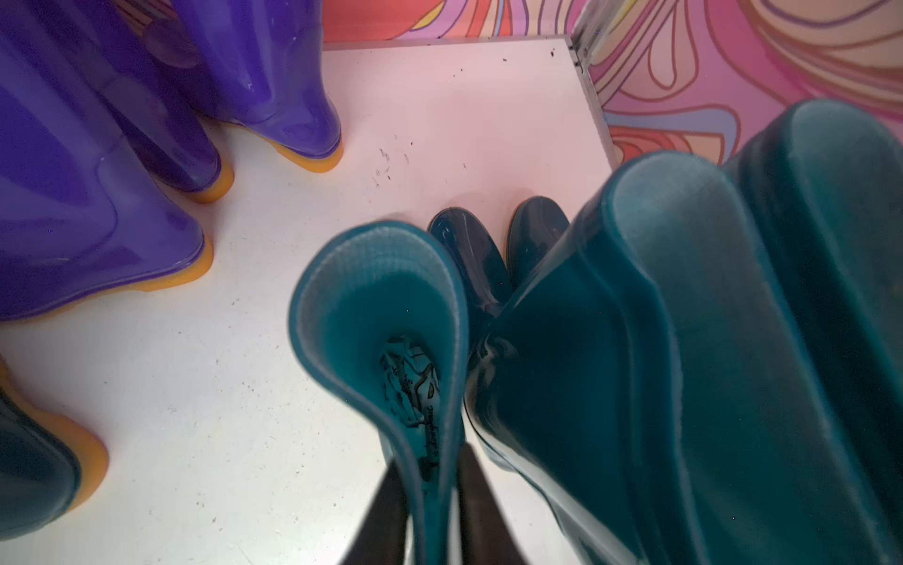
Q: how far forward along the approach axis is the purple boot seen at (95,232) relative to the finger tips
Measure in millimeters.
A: Approx. 167 millimeters
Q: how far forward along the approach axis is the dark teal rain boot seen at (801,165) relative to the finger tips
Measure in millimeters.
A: Approx. 40 millimeters
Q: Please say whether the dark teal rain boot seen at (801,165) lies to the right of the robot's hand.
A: Yes
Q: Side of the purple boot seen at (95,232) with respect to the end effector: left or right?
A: Left
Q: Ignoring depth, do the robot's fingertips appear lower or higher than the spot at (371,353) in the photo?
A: Lower
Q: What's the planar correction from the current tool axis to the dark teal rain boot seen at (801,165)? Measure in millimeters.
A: Right 112 millimeters, up 74 millimeters
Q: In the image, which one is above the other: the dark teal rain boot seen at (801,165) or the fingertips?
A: The dark teal rain boot seen at (801,165)
